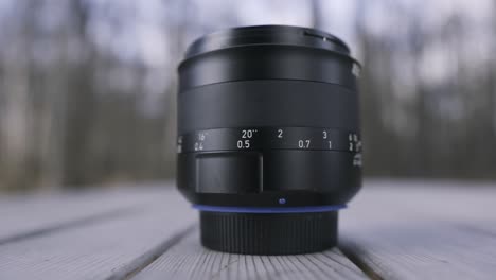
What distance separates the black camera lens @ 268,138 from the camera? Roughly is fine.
about 24 cm
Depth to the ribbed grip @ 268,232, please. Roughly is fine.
about 25 cm
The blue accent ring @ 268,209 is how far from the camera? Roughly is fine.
about 25 cm
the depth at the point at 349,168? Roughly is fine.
about 26 cm
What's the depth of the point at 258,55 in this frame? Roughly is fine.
about 25 cm
